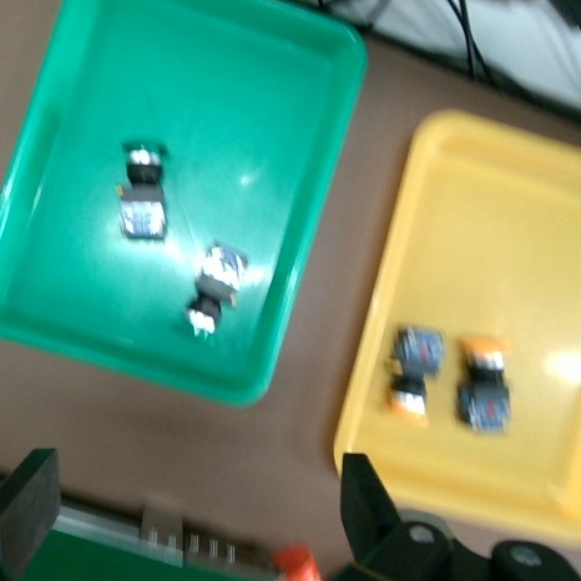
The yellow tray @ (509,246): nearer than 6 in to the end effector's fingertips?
No

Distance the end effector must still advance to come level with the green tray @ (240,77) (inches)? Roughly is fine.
11

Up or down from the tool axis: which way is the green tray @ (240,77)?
up

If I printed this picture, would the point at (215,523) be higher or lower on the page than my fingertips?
Lower

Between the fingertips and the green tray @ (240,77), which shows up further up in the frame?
The green tray @ (240,77)

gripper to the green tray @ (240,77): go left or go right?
right

